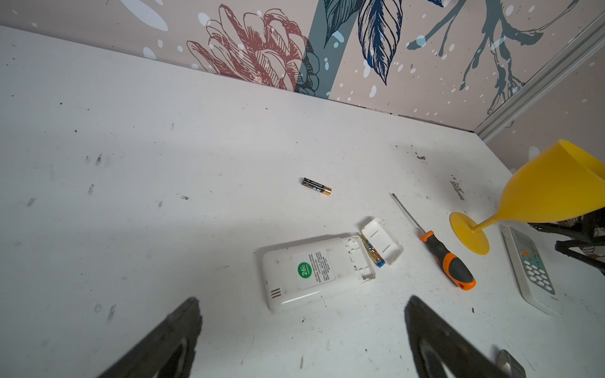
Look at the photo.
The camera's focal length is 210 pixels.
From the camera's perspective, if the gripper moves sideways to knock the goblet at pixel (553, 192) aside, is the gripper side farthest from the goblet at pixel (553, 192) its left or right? Left
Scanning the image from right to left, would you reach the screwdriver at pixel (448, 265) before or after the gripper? Before
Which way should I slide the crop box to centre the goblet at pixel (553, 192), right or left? Right
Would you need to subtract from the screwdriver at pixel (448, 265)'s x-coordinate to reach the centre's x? Yes
